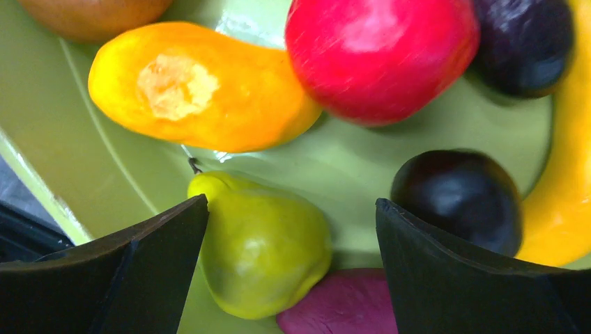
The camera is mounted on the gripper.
Query: what depth is the pear @ <268, 243> at
Reply in plain English.
Result: Maybe 5.3 inches.
Query: How far does point <555, 48> lie from the point of view of this shot? Reply in plain English.
Result: 5.1 inches from the camera.
Query: distance the pear @ <268, 243> and the tray @ <63, 146>
Reply in plain English.
Result: I get 4.4 inches.
Query: In terms of distance to the camera, which is greater: point <182, 170> or point <0, 100>? Reply in plain English.
Result: The farther one is point <182, 170>.
Query: From the camera, how far is the tray @ <63, 146>? Reply in plain English.
Result: 5.8 inches.
Query: From the camera, how far is the banana @ <568, 160>? Reply in plain English.
Result: The camera is 5.9 inches from the banana @ <568, 160>.
